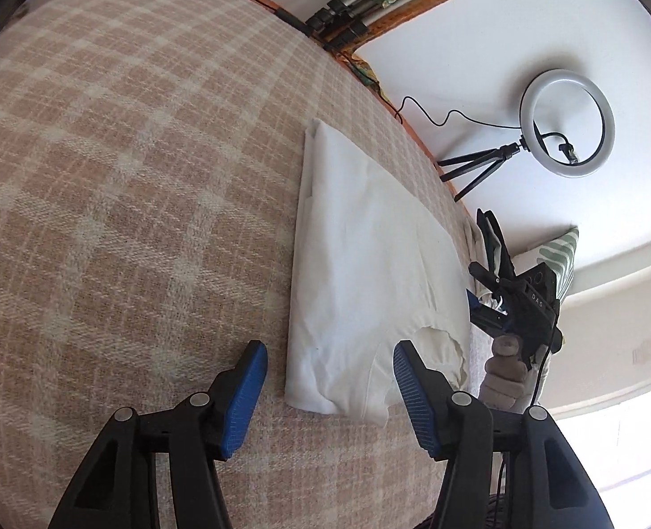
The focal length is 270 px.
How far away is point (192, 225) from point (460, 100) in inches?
22.02

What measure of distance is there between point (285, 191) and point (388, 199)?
0.336 ft

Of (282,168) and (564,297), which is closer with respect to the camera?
(282,168)

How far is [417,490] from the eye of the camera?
17.0cm

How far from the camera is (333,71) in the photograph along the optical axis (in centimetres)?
30.1

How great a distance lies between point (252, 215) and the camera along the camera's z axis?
142 millimetres

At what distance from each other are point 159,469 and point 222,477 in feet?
0.09

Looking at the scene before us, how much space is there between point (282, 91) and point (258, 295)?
178 mm

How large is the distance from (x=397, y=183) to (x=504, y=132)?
0.46 metres

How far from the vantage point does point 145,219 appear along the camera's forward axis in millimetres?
98

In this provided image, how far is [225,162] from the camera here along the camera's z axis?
0.454 feet

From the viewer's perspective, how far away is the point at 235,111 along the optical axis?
6.10 inches

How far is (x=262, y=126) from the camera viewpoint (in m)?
0.17

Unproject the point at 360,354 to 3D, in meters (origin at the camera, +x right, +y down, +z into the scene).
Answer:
(0.019, 0.050, 0.146)

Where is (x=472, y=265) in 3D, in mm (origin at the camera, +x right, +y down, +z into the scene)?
(174, 0, 293)

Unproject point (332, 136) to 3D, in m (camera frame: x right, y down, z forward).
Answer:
(0.005, -0.102, 0.200)

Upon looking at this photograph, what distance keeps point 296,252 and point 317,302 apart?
1.30 inches

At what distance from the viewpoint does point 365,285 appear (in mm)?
167

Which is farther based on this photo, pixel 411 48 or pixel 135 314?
pixel 411 48

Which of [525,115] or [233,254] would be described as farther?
[525,115]

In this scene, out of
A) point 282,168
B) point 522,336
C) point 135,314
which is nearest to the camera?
point 135,314

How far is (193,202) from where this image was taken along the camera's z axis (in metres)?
0.12

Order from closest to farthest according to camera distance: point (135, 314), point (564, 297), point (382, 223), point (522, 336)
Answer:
point (135, 314) < point (382, 223) < point (522, 336) < point (564, 297)
